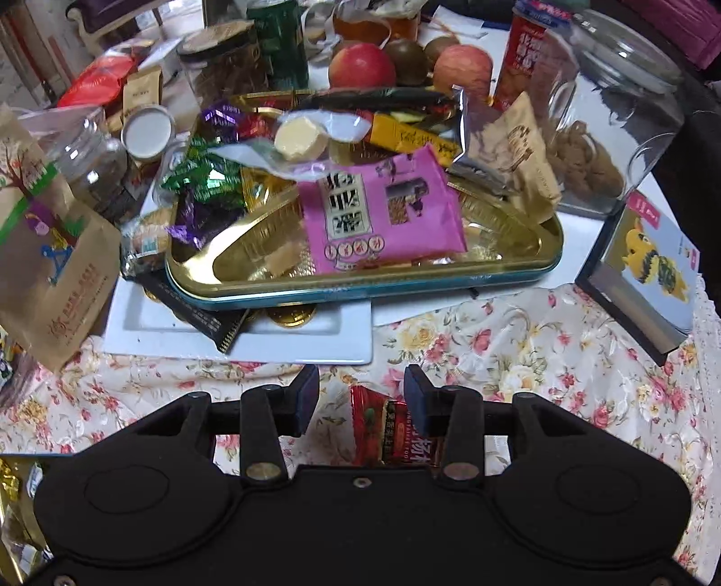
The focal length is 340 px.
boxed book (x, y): [649, 271]
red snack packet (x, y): [390, 428]
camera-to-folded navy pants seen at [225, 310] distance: Not visible
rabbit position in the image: Not found
